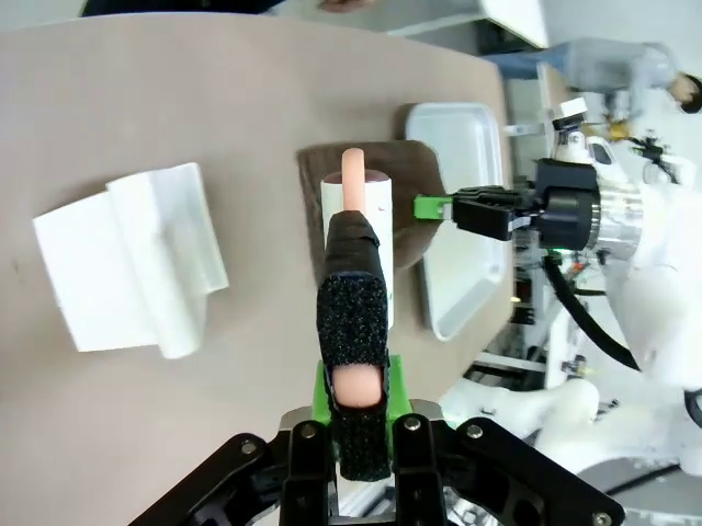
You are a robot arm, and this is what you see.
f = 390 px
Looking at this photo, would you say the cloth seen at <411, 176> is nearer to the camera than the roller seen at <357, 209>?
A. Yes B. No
B. No
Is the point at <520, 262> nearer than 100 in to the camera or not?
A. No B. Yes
B. Yes
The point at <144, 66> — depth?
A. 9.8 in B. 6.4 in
A. 9.8 in
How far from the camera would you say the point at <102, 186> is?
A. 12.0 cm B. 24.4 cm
B. 24.4 cm
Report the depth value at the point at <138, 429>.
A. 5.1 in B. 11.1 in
B. 11.1 in
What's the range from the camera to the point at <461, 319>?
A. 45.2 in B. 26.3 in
B. 26.3 in
